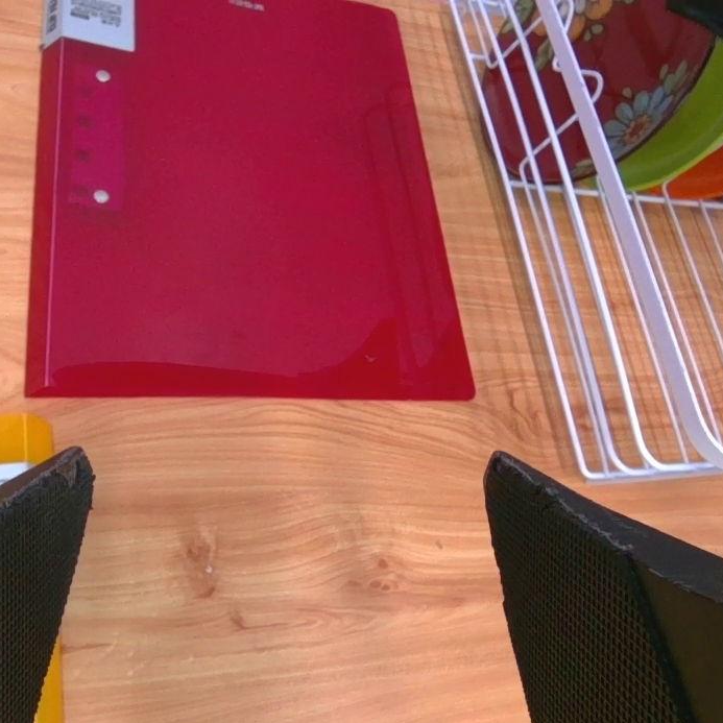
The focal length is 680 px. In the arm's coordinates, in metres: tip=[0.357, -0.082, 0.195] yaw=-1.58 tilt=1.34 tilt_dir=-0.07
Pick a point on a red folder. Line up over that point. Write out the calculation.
Red folder: pixel (240, 205)
Where the gripper would land: (186, 592)
Error right in the picture ≈ 0.014 m
Error up in the picture ≈ 0.218 m
Picture right, in the arm's axes = (cos(yaw), sin(yaw)) = (cos(-1.58), sin(-1.58)) = (-0.009, -1.000)
Picture up, in the arm's axes = (-sin(yaw), cos(yaw)) = (1.000, -0.009)
Move = error right × picture right + error up × picture up = 0.014 × (-0.009, -1.000) + 0.218 × (1.000, -0.009) = (0.218, -0.016) m
New position = tip + move = (0.357, -0.082) + (0.218, -0.016) = (0.575, -0.098) m
Distance to move = √(0.218² + (-0.016)²) = 0.219 m
Lined up already (within 0.02 m)? 0.219 ≥ 0.02, so no
